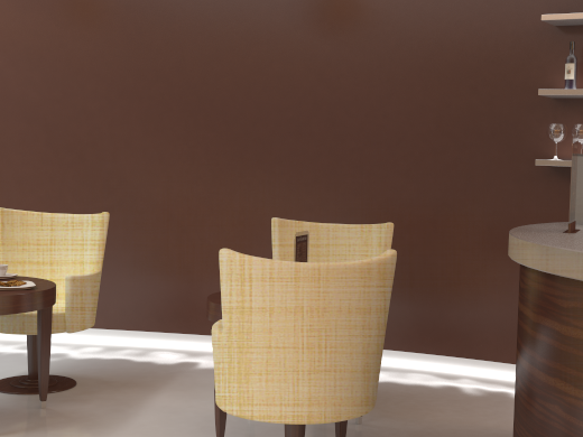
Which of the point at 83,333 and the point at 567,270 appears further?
the point at 83,333

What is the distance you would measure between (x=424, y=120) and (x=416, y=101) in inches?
5.4

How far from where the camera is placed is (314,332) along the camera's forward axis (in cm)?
381

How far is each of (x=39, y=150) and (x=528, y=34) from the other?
139 inches

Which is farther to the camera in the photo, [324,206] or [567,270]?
[324,206]

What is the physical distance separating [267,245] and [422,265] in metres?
1.10

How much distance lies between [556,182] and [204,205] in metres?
2.44

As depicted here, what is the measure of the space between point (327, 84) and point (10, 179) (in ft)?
7.89

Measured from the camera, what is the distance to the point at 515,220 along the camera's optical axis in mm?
6238

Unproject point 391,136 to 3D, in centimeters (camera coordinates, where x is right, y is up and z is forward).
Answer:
(67, 55, 658)

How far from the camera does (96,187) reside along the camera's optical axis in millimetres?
7170

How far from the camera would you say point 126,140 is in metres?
7.11

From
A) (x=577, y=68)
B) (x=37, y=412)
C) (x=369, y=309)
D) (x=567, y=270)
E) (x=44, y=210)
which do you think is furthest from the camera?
(x=44, y=210)

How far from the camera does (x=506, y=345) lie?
20.7 feet

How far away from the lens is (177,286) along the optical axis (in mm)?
7095

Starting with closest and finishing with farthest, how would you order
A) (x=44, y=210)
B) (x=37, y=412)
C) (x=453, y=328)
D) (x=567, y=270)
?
1. (x=567, y=270)
2. (x=37, y=412)
3. (x=453, y=328)
4. (x=44, y=210)

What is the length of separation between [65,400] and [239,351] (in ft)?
6.64

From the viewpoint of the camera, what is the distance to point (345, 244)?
5958 millimetres

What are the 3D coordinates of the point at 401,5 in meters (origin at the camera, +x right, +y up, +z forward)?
(0.73, 1.41, 6.52)

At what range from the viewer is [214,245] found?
702 centimetres

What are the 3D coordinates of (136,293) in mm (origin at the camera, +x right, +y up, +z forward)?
(-1099, -529, 7163)

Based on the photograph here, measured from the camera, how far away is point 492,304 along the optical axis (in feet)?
20.8

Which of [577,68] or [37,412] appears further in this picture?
[577,68]
